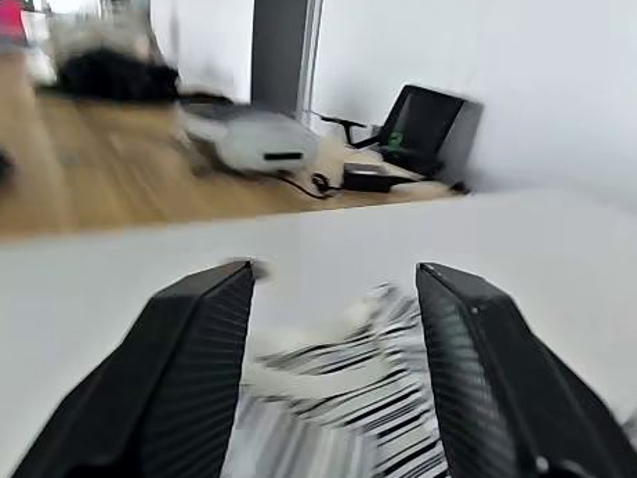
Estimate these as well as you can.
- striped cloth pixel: (x=358, y=453)
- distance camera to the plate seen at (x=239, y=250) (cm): Not visible.
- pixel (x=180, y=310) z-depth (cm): 7.1
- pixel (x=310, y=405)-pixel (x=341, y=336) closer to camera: pixel (x=310, y=405)
